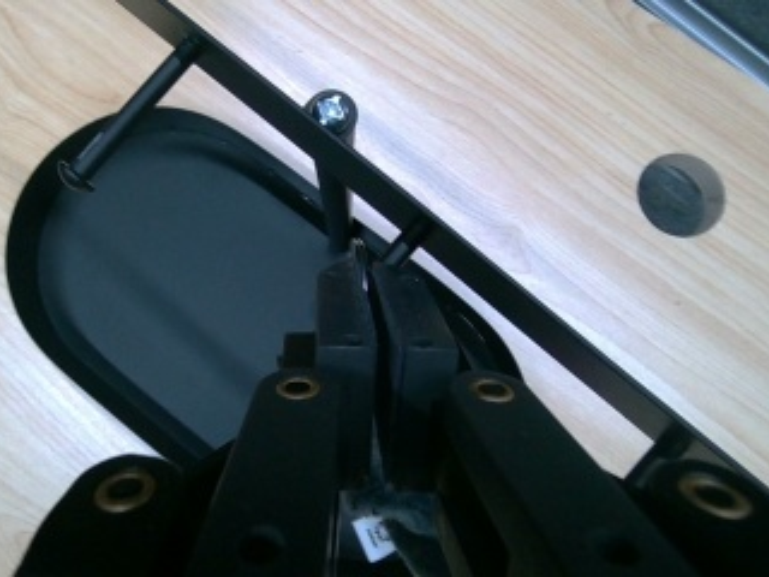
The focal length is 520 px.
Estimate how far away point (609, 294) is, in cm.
29.4
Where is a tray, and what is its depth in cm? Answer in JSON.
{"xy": [30, 263], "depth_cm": 29.7}
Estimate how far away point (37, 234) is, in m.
0.30
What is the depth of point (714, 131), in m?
0.30
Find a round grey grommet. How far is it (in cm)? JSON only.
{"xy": [681, 191], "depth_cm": 30.1}
